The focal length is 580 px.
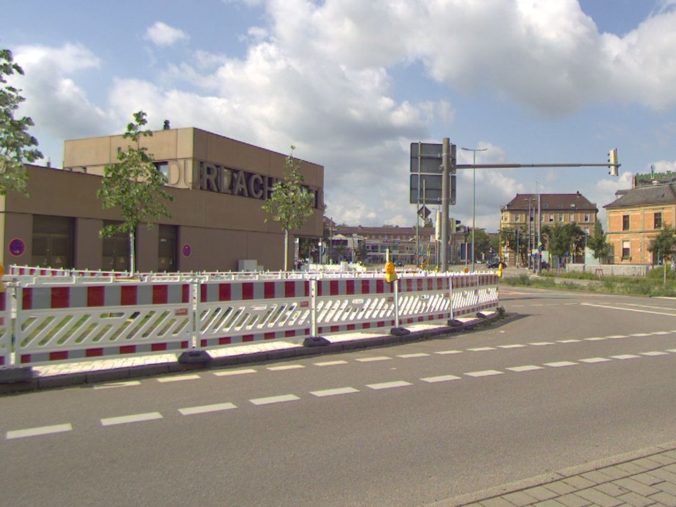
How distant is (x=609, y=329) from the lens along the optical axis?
1157 cm

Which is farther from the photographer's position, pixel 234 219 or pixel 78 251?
pixel 234 219

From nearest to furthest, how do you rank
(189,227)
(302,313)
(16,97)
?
(16,97) < (302,313) < (189,227)

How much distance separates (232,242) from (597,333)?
23.7m

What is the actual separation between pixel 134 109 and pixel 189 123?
1213 cm

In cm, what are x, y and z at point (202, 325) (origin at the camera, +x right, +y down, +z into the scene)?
(-291, 148, 1296)

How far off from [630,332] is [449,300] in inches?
149

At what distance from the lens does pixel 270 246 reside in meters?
34.9

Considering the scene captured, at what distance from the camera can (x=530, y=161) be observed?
2370 cm

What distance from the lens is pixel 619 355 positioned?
822cm

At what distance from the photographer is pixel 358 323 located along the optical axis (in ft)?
35.0

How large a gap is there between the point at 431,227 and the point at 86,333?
14.4m

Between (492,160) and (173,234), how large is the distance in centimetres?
1524

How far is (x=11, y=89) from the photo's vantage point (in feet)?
37.7

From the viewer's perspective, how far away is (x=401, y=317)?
11514 millimetres

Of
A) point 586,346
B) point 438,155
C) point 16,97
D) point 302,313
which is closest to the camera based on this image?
point 586,346

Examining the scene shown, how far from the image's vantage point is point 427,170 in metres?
23.2

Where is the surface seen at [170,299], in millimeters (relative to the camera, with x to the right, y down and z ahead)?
(-2276, 597, 8183)

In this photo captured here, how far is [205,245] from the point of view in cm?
3007

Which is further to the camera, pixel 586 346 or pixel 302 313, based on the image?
pixel 302 313

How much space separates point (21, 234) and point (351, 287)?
51.9 ft

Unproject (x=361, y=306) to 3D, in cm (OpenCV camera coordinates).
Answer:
(71, 150, 1731)

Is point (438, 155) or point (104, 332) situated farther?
point (438, 155)
